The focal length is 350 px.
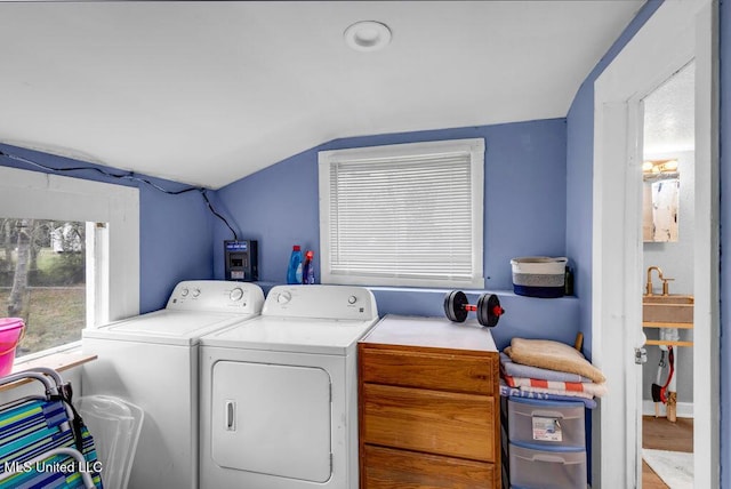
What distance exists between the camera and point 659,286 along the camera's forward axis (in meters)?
2.77

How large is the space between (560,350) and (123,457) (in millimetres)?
2229

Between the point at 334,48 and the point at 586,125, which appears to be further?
the point at 586,125

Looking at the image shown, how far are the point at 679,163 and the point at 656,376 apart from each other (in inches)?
65.5

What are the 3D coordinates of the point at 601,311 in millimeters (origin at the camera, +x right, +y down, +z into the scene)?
(1105, 313, 1623)

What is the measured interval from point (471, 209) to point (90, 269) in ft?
7.72

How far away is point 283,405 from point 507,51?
1868mm

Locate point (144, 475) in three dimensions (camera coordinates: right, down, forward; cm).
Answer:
(-113, 119, 178)

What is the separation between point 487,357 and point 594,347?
614mm

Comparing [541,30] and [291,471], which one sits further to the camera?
[291,471]

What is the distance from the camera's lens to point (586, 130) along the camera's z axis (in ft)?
5.77

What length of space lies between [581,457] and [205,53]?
2383 millimetres

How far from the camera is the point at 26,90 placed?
1.30 metres

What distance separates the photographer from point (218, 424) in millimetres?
1690

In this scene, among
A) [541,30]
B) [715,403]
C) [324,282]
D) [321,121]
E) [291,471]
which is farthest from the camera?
[324,282]

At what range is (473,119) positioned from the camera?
2199mm

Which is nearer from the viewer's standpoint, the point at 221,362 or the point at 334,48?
the point at 334,48

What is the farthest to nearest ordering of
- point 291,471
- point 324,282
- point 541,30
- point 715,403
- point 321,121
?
point 324,282
point 321,121
point 291,471
point 541,30
point 715,403

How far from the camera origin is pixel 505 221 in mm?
2258

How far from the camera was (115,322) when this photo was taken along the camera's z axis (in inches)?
79.0

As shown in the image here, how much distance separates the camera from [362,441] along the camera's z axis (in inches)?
65.4

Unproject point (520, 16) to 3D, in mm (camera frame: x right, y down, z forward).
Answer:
(572, -842, 1281)

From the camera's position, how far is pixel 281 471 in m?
1.63
